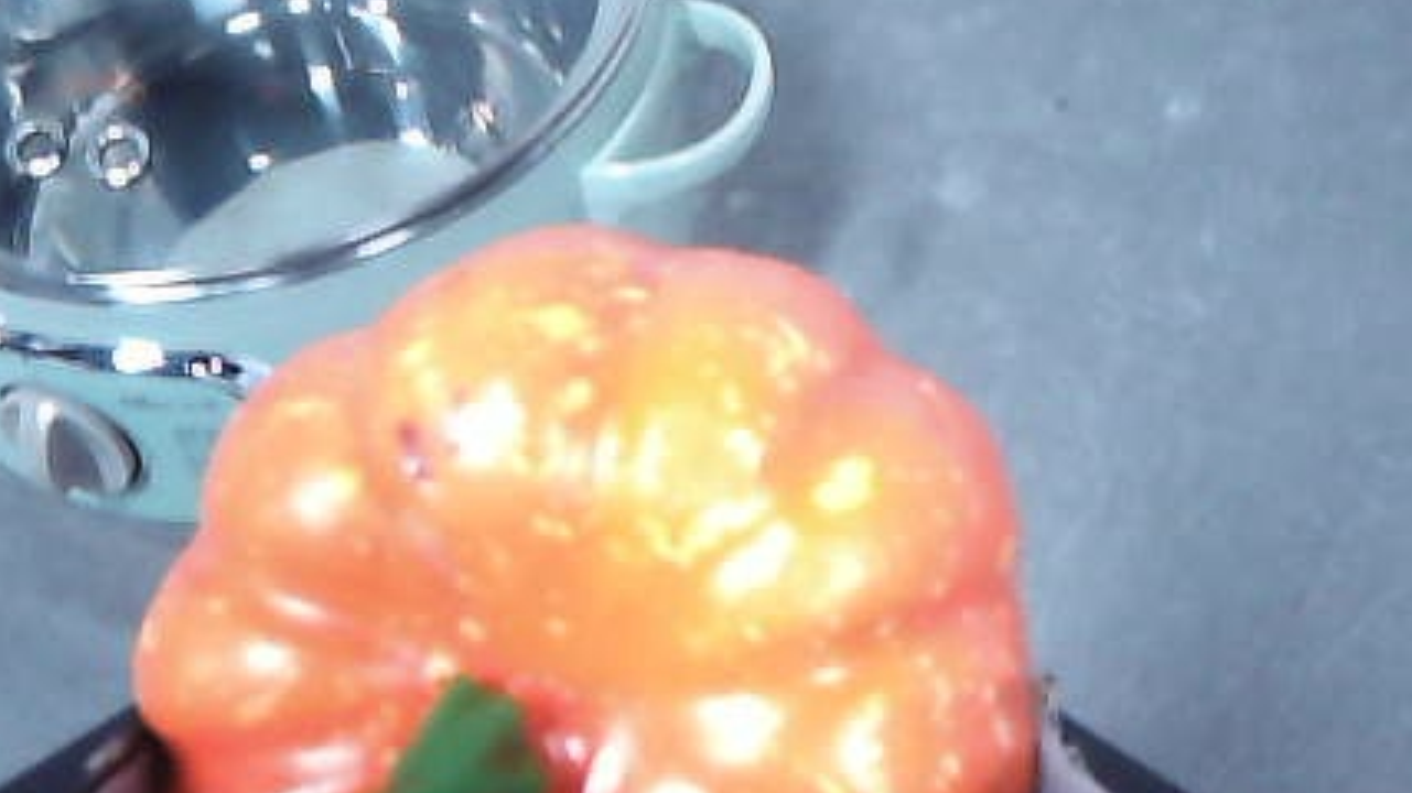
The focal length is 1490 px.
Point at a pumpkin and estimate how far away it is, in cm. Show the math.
Pixel: (603, 685)
Opposite edges: (140, 647), (1033, 719)
Apparent size = √((1033 - 140)² + (719 - 647)²) = 896 px
True size ≈ 7.6 cm
Depth = focal length × true size / apparent size = 1490 × 7.6 / 896 = 12.6 cm
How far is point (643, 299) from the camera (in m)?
0.128
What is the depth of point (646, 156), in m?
0.404
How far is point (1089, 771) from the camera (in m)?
0.127
